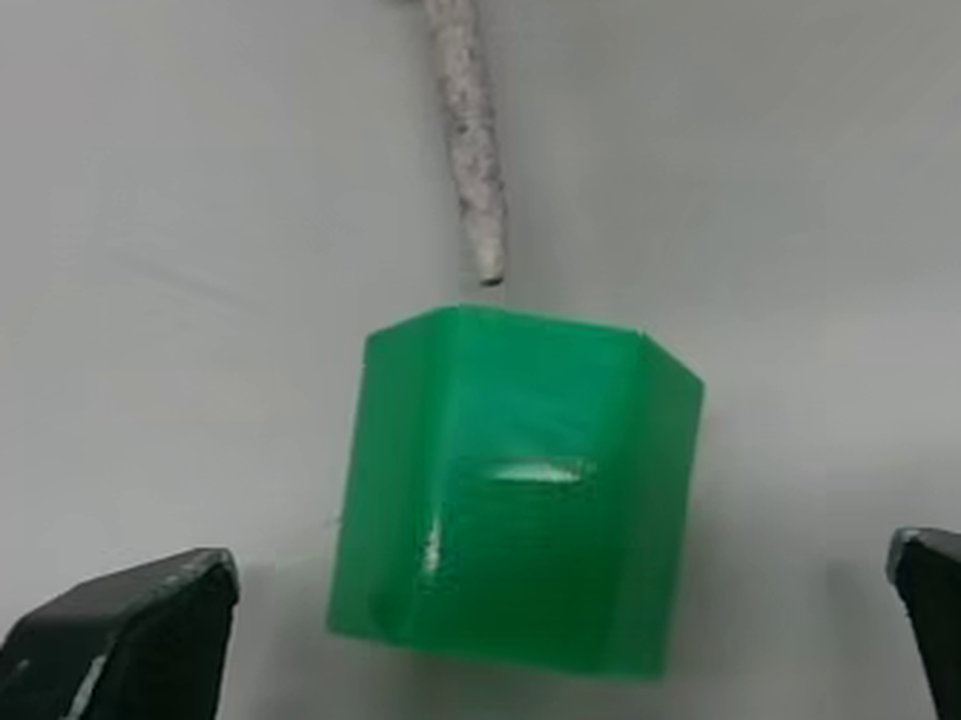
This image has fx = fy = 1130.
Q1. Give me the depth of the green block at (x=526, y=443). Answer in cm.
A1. About 9.0 cm.

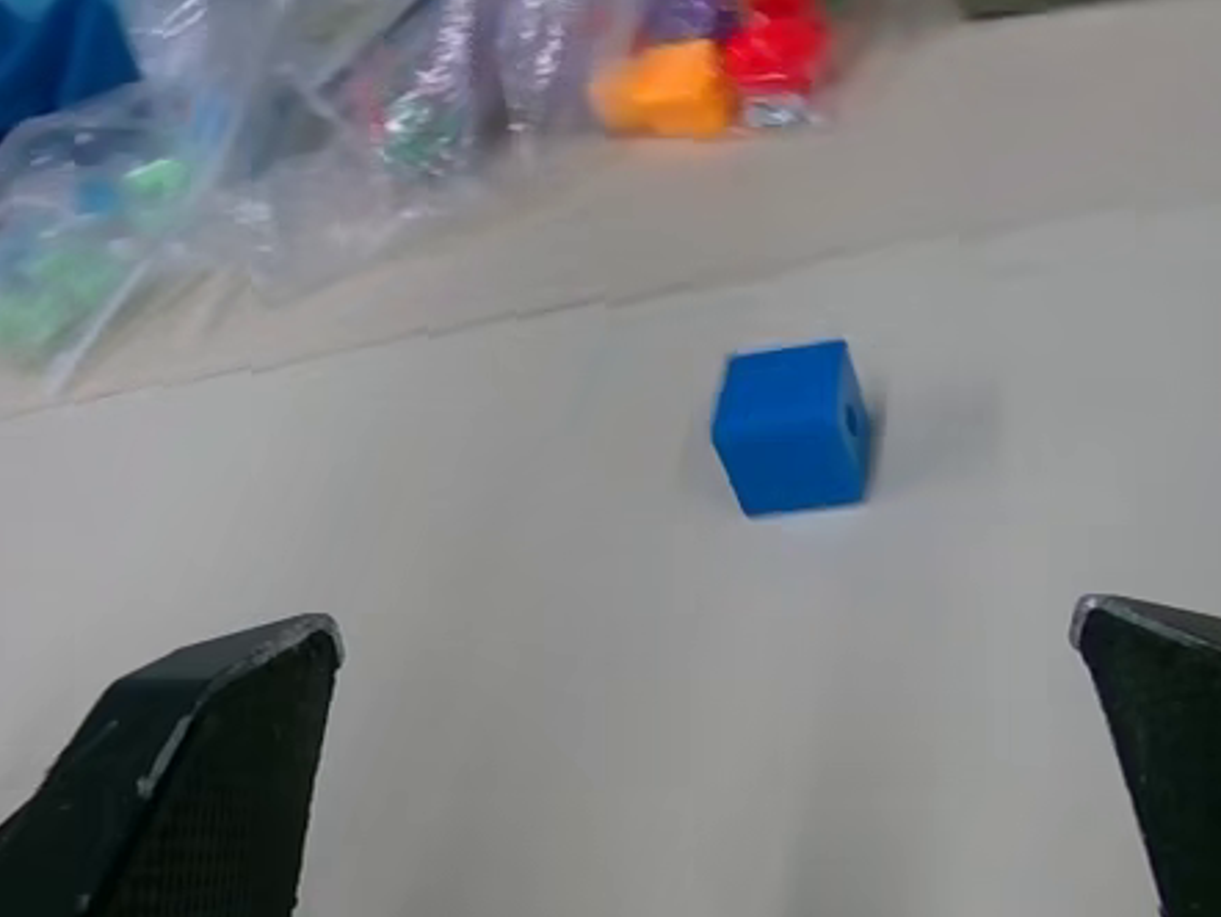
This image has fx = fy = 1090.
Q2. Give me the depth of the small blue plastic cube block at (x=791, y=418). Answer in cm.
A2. About 23.2 cm.

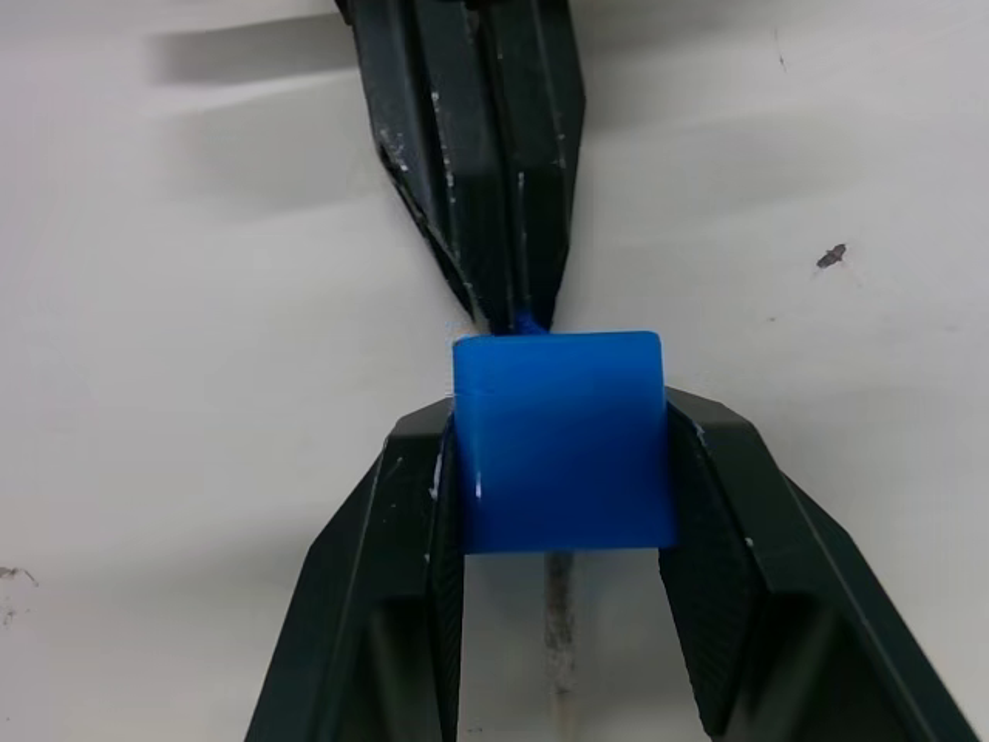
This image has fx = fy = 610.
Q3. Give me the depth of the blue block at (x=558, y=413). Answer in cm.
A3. About 7.9 cm.

